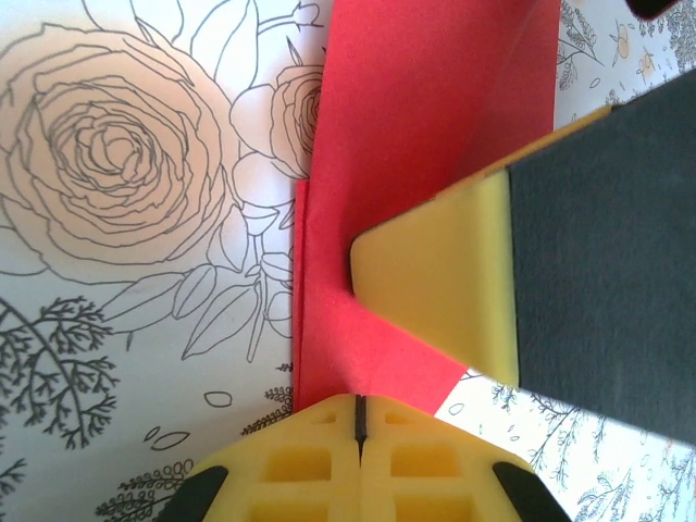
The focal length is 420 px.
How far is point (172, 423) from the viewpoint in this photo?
0.074 m

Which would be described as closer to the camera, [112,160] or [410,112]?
[112,160]

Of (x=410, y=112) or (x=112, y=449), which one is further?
(x=410, y=112)

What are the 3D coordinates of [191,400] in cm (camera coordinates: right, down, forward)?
(-2.9, 2.5, 7.6)

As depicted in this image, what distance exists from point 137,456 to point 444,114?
0.345 feet

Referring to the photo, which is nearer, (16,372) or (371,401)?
(16,372)

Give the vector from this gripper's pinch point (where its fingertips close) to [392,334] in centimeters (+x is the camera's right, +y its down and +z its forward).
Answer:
(0.8, -1.7, 0.9)

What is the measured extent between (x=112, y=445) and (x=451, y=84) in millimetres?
114

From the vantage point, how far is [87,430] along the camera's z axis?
0.217 ft

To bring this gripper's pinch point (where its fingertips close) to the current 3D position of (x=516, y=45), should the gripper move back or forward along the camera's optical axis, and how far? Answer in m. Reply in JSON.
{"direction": "forward", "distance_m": 0.042}

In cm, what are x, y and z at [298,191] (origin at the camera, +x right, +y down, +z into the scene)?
(-1.1, -1.5, 8.9)

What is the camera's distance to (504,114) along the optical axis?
0.438ft

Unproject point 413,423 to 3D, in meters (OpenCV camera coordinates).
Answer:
(0.011, 0.029, 0.076)

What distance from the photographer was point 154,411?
0.237 feet

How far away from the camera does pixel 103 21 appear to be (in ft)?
0.221

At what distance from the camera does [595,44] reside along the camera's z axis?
0.175 meters

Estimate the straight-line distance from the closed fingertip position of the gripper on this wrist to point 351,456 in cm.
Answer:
2.8

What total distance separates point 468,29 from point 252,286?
0.096 meters

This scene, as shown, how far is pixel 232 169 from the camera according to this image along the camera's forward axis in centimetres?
8.0

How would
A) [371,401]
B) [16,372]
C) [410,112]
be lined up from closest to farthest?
[16,372] < [371,401] < [410,112]

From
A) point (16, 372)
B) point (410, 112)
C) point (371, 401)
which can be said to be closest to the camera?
point (16, 372)

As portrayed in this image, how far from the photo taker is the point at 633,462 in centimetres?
20.1

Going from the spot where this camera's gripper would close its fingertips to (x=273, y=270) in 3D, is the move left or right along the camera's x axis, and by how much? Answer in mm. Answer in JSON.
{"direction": "left", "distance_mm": 18}

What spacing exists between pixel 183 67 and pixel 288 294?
0.152 ft

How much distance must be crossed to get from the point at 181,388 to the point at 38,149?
4.4 cm

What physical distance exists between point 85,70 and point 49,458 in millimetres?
60

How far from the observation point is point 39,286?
6.2 centimetres
